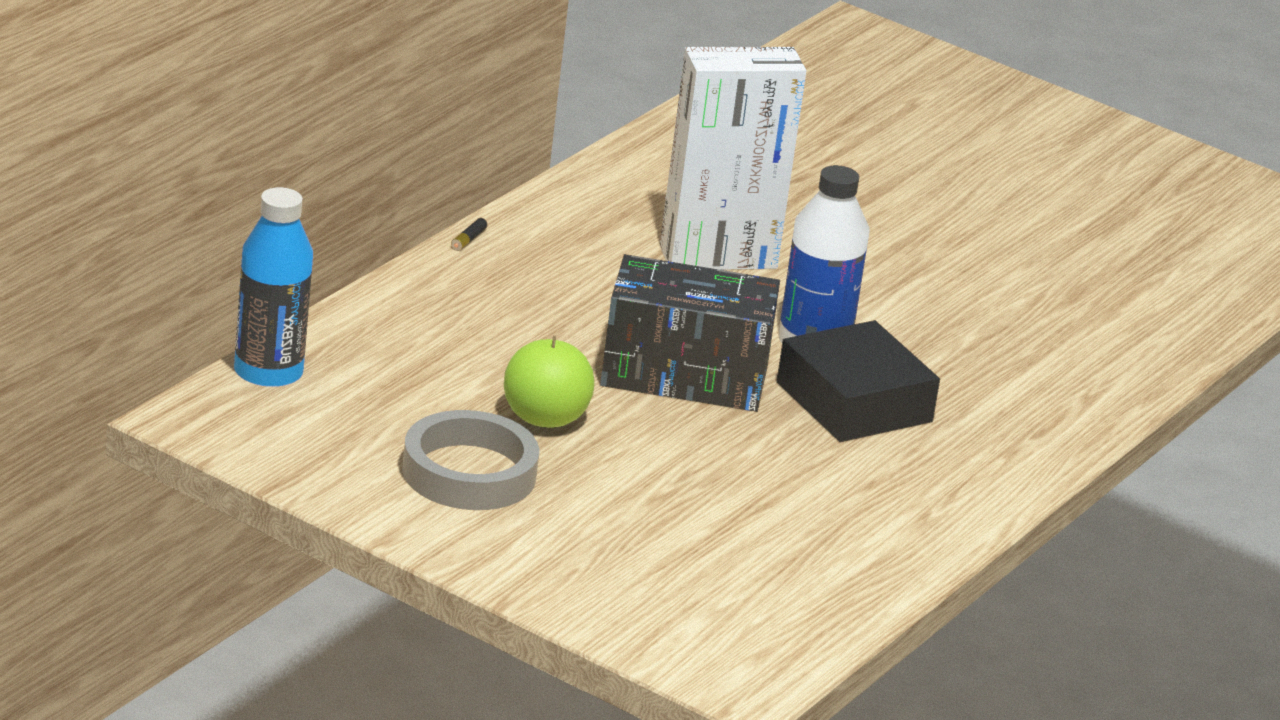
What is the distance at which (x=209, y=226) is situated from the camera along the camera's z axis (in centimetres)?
368.0

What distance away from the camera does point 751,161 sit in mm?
3358

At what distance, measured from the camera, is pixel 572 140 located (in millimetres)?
4902

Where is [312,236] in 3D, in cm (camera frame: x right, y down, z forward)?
(-29.6, -11.2, 382.9)

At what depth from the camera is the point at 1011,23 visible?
530.1 centimetres

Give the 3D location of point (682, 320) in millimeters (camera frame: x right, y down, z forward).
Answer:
(32, -30, 3191)

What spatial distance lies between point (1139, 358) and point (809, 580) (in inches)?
17.93

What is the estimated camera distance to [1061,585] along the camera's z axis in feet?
13.801

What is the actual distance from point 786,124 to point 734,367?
243mm

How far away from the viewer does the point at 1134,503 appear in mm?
4354

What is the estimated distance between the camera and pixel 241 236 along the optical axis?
12.235 feet

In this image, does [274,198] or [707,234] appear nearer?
[274,198]

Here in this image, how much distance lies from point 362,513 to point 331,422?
0.404ft

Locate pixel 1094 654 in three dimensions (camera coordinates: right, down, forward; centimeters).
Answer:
(44.1, 28.5, 410.8)

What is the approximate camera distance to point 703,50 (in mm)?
3333

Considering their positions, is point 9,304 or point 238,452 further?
point 9,304

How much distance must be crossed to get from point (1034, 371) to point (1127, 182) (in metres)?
0.350

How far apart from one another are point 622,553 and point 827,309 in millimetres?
342

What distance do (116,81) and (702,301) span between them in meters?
0.585

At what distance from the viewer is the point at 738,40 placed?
517.4cm
